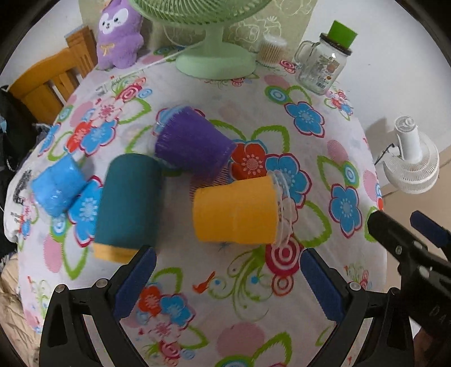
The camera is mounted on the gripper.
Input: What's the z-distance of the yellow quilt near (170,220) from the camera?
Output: There isn't a yellow quilt in this view.
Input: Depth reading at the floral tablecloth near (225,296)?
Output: 7 in.
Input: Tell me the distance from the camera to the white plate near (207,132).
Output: I can't see the white plate here.
